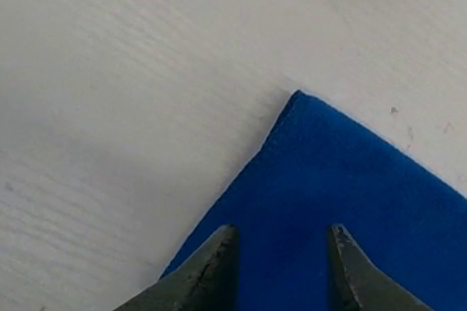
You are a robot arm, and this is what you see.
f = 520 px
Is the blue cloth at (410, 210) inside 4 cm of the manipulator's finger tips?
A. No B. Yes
A
